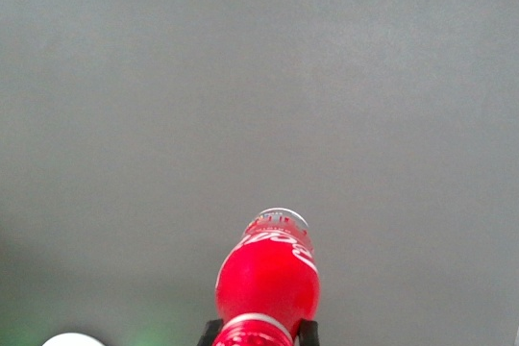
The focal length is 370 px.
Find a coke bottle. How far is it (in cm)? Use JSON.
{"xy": [268, 276], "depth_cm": 14.1}
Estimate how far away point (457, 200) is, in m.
0.520
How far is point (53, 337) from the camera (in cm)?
58.9
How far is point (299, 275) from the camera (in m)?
0.148
